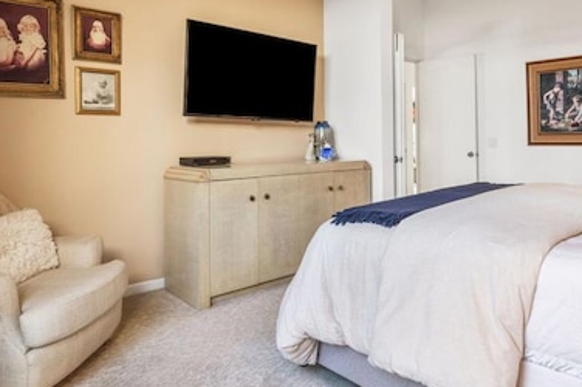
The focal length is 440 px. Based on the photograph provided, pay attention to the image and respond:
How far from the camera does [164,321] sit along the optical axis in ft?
9.50

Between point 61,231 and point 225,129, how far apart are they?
1.37m

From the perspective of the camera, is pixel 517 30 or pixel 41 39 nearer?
pixel 41 39

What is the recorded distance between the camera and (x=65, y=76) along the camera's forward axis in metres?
2.91

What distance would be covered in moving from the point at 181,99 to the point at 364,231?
2116 mm

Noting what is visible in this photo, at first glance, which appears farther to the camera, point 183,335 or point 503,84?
point 503,84

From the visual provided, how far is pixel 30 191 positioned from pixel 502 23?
461 cm

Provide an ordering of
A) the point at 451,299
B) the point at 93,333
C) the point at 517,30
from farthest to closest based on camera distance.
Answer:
the point at 517,30 > the point at 93,333 > the point at 451,299

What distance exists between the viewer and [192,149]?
138 inches

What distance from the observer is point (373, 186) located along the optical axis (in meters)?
3.96

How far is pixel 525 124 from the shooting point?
14.4 ft

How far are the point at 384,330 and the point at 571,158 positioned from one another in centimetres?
357

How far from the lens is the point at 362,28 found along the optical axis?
3807 millimetres

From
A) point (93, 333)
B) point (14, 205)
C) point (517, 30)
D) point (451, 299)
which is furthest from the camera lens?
point (517, 30)

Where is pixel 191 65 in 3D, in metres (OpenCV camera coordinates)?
(-0.73, -0.96, 3.27)

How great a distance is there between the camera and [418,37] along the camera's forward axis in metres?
5.23

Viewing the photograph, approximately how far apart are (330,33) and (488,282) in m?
3.33

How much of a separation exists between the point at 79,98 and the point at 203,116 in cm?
86

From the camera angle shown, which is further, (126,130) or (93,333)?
(126,130)

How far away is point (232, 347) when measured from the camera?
8.25ft

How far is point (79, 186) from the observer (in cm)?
304

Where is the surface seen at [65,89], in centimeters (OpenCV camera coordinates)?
(-144, -69, 292)

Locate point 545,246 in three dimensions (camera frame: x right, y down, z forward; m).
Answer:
(0.83, 0.17, 1.40)
